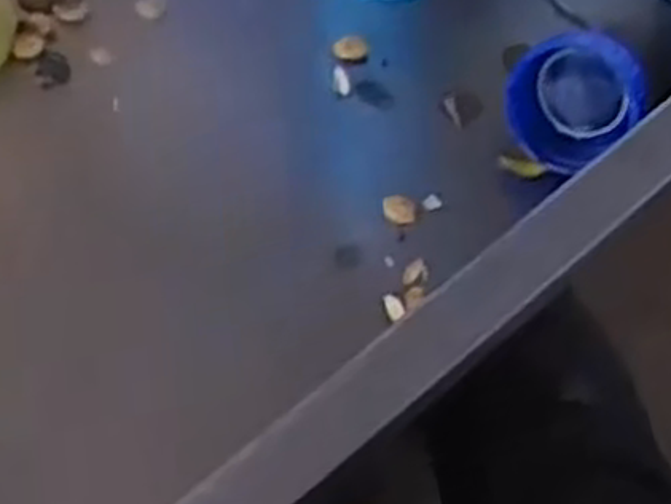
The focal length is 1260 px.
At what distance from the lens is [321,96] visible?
0.574 metres

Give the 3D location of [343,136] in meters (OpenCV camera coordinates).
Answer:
(0.004, -0.051, 0.563)

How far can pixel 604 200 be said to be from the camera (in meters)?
0.480

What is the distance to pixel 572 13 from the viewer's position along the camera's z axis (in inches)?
23.30

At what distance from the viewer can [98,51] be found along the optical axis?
595 millimetres

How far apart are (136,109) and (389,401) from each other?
0.218 metres

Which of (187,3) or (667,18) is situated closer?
(667,18)

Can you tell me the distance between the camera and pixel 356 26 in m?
0.594

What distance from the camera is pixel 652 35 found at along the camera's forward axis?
56.1 centimetres

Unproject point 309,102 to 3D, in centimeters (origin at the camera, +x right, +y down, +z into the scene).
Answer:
(-1.1, -6.7, 57.2)

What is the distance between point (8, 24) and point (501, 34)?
23.2cm

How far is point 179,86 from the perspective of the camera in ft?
1.917

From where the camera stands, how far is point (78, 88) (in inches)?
23.08

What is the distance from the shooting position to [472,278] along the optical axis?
46.0 centimetres

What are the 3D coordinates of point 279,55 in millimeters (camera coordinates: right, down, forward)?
(-26, -91, 588)

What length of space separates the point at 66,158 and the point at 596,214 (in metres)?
0.239

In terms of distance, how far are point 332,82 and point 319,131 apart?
0.027 meters

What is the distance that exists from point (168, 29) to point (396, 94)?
11.2 centimetres

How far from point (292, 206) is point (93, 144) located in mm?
96
